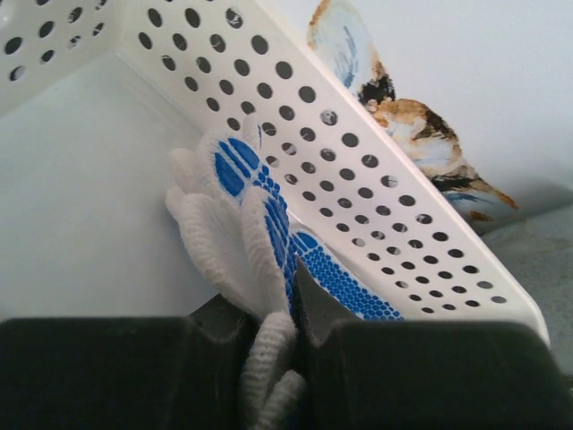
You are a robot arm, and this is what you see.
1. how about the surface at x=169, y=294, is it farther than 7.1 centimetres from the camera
Yes.
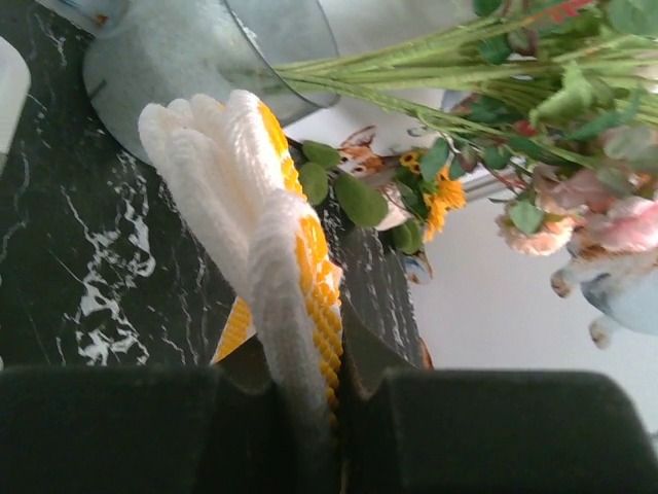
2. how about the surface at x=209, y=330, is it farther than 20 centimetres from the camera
Yes.
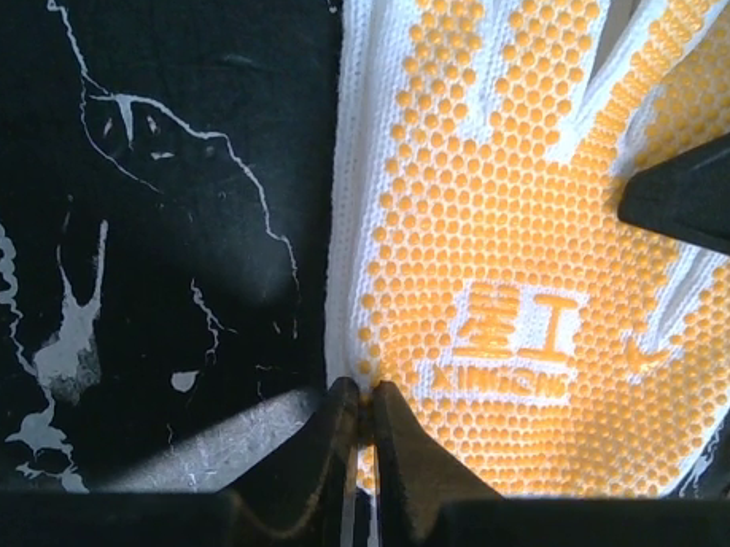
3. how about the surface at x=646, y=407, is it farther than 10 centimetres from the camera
Yes.
